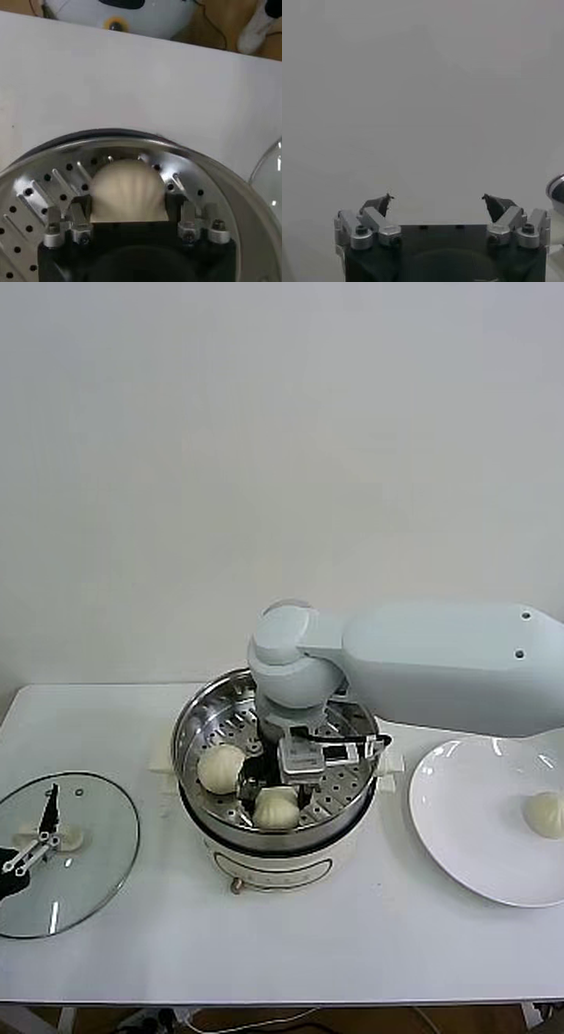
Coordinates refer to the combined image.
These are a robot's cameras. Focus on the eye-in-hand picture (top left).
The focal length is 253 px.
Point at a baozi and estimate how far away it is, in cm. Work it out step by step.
Position in the image: (127, 190)
Edges: (91, 191), (165, 190)
Apparent size = √((165 − 91)² + (191 − 190)²) = 74 px
Physical size ≈ 7.1 cm
Distance = focal length × physical size / apparent size = 253 × 7.1 / 74 = 24.3 cm
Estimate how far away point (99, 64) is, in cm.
37.9
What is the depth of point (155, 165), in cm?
25.3
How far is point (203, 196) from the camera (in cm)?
26.5
